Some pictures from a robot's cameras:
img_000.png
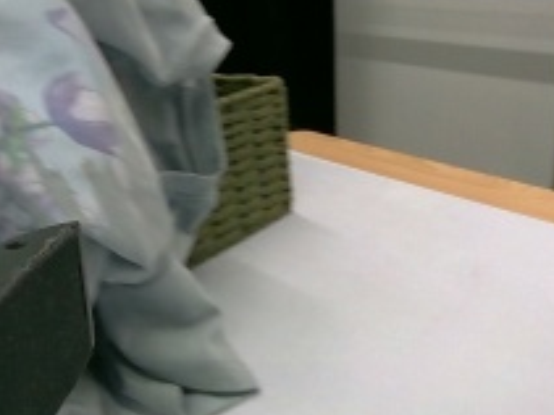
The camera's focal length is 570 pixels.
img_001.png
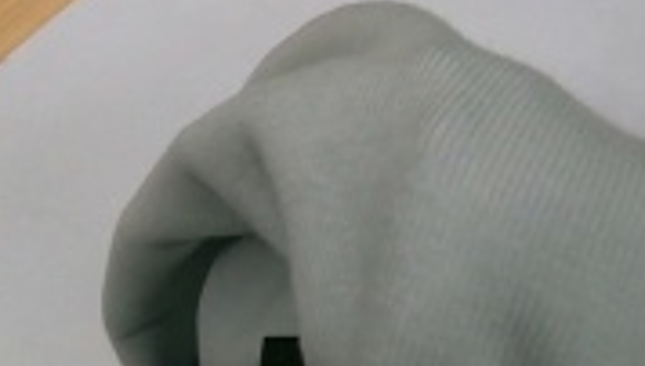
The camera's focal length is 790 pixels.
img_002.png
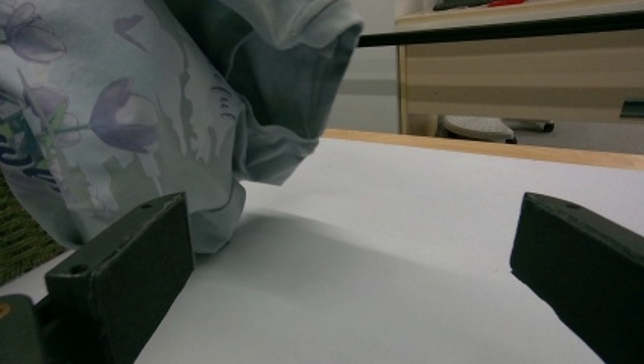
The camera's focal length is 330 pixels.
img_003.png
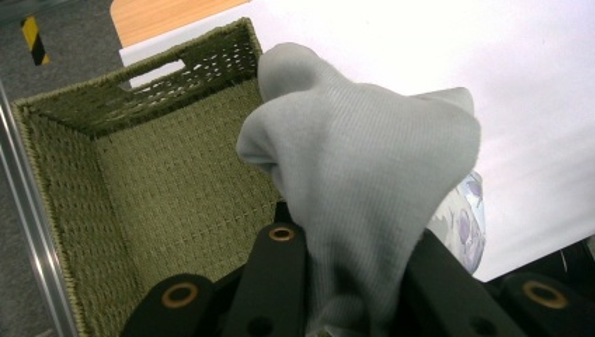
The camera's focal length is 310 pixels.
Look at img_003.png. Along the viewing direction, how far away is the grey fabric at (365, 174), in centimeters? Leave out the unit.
7.0
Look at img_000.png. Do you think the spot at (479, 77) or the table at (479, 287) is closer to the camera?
table at (479, 287)
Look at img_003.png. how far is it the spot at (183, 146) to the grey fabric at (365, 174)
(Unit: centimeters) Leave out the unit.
39.1
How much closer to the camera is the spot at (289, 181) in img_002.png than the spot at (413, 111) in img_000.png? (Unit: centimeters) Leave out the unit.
127.1
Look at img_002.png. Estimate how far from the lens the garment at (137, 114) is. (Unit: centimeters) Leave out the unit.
21.3
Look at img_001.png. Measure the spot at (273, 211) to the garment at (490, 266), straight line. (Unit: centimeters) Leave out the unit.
2.8
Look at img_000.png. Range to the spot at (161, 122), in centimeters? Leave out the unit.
37.4
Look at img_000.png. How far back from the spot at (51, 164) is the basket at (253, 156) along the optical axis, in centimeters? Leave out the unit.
22.9
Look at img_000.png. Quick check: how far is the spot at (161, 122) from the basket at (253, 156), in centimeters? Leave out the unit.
9.7
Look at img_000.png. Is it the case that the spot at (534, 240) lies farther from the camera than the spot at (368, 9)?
No.
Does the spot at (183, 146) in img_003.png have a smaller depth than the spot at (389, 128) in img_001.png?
No.
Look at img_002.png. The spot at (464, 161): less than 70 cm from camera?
Yes.
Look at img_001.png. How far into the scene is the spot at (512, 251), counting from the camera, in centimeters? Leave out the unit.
6.9
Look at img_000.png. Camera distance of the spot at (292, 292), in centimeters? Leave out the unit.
39.9
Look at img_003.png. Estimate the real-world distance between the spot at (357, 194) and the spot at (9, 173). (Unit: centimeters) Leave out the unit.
143.9
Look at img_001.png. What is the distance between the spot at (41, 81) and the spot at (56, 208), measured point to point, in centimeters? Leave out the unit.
8.5
